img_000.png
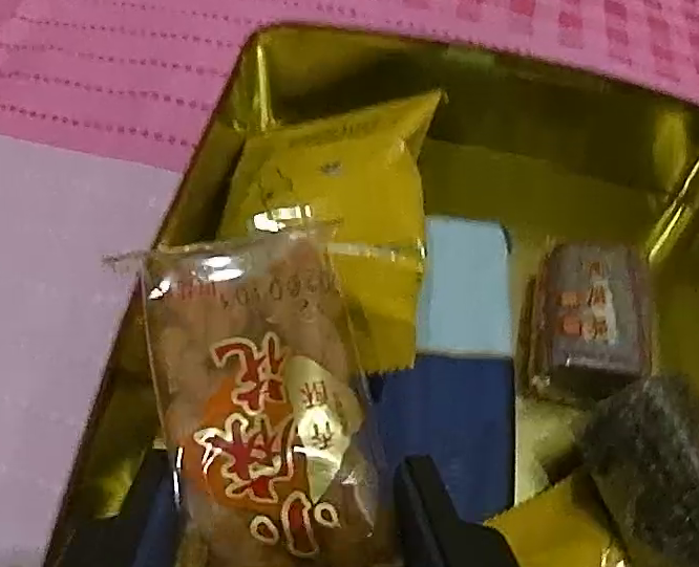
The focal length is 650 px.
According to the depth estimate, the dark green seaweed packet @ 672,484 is 0.136 m from the camera.
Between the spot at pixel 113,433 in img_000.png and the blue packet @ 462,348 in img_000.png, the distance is 0.093 m.
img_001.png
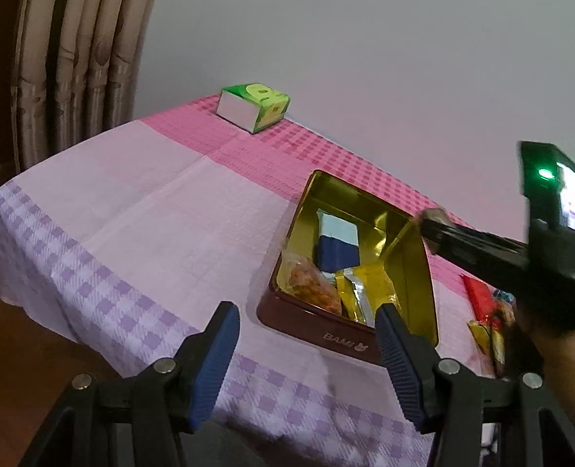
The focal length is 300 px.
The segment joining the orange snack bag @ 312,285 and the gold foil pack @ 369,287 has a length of 0.082 m.
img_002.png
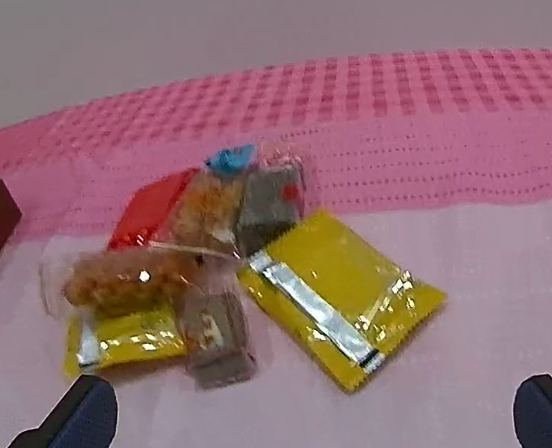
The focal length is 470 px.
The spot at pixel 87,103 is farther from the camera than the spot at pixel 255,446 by 0.426 m.
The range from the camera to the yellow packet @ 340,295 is 0.240 m.
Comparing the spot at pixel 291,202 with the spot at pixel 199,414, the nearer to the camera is the spot at pixel 199,414.
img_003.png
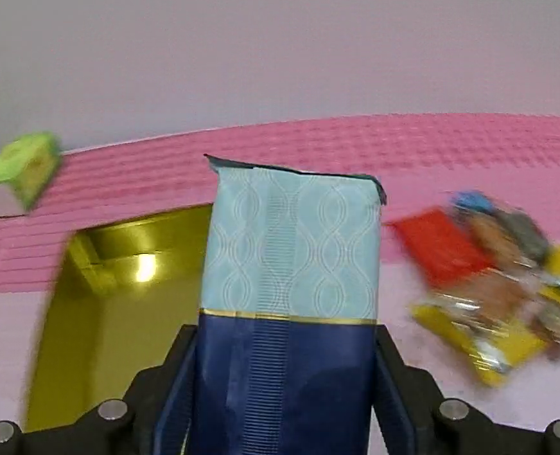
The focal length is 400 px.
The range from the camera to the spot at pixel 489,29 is 0.467 m.
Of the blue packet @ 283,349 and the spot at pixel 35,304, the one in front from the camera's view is the blue packet @ 283,349.
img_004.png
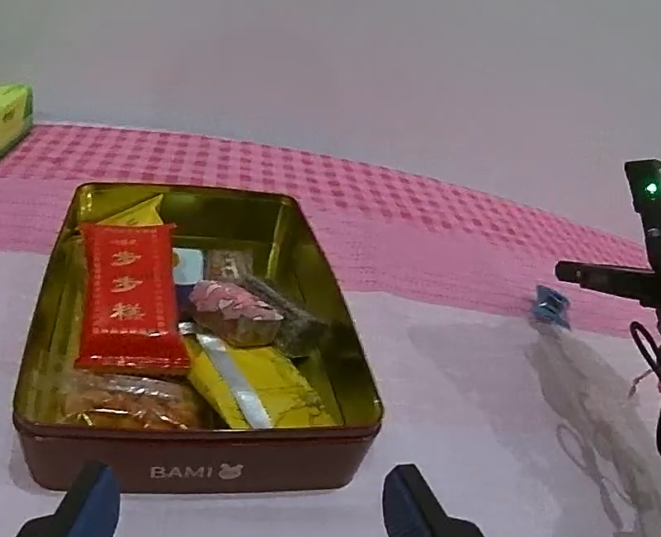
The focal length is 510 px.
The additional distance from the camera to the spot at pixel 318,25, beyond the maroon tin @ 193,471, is 0.353 m.
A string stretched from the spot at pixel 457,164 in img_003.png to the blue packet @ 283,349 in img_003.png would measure 0.431 m.
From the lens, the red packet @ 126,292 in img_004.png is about 0.266 m away.
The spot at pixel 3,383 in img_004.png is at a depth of 0.243 m.
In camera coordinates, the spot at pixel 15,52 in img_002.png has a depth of 0.589 m.
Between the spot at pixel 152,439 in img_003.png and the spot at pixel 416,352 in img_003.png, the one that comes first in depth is the spot at pixel 152,439 in img_003.png.
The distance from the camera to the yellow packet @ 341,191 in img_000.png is 0.175 m.
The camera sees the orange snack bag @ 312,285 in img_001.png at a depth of 0.261 m.
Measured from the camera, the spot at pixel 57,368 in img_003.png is 0.265 m away.
